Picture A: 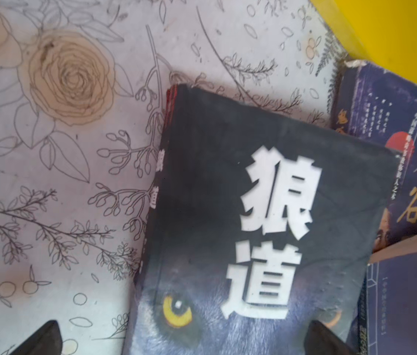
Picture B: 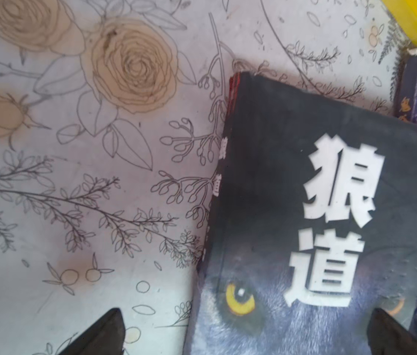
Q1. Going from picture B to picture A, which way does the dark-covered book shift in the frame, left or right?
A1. left

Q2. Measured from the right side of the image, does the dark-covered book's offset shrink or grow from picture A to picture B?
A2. shrink

